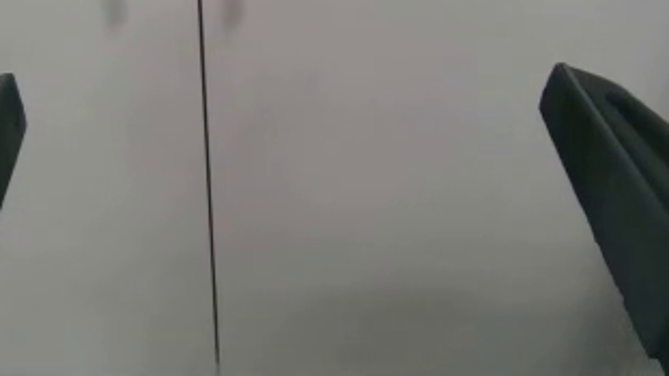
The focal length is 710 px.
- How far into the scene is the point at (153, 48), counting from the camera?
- About 454 millimeters.
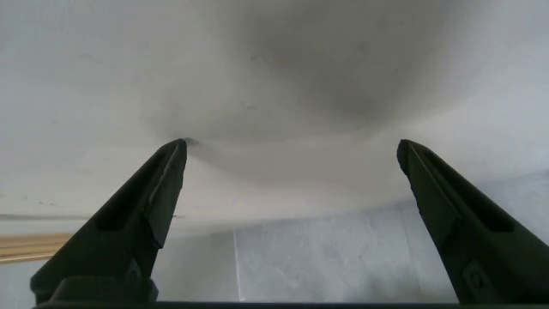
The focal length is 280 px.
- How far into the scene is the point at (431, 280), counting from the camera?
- About 581 millimeters.
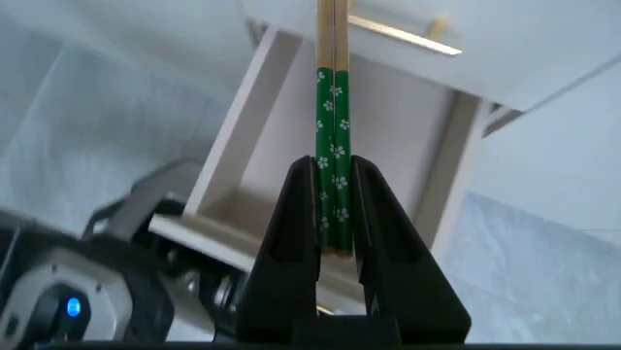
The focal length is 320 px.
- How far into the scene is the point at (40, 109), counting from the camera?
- About 1029 millimeters.
